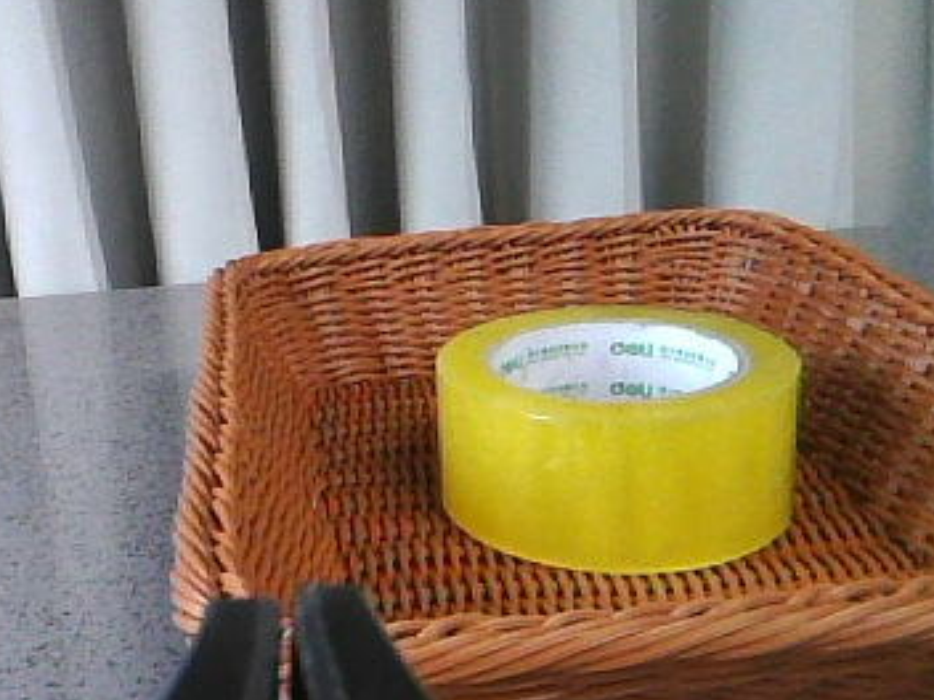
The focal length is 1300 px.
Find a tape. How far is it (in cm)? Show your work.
Location: (611, 436)
Edge pixels: (441, 438), (794, 438)
Apparent size = 794 - 441 = 353 px
True size ≈ 10.6 cm
Distance from the camera = focal length · true size / apparent size = 1300 · 10.6 / 353 = 39.0 cm
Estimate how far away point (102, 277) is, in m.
0.796
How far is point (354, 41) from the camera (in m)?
0.762
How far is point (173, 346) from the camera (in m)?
0.670
